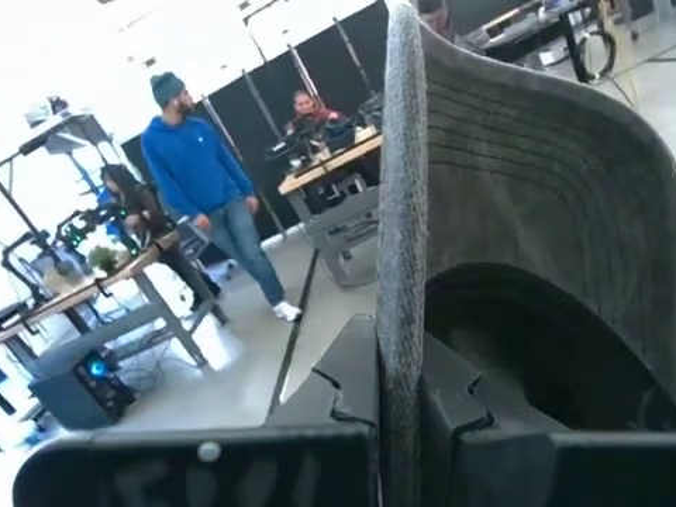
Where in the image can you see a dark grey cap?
(527,185)

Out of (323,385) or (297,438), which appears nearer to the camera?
(297,438)

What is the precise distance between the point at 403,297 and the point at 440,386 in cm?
1.8

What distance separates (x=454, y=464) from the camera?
0.207 ft

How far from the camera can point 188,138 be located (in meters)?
2.646

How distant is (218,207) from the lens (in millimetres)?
2782

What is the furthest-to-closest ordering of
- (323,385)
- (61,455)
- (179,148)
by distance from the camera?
1. (179,148)
2. (323,385)
3. (61,455)

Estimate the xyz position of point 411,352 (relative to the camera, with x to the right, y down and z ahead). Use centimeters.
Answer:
(1.3, 1.8, 8.1)

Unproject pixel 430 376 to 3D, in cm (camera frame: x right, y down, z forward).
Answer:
(1.5, 2.1, 7.6)

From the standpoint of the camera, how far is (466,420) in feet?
0.202

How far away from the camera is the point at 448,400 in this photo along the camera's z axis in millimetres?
67

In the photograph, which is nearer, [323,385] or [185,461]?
[185,461]

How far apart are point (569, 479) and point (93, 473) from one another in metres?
0.039

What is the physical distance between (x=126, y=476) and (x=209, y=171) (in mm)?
2830

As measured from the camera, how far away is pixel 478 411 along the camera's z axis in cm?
6.3

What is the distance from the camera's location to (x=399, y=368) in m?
0.081

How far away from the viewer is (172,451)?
0.035 m
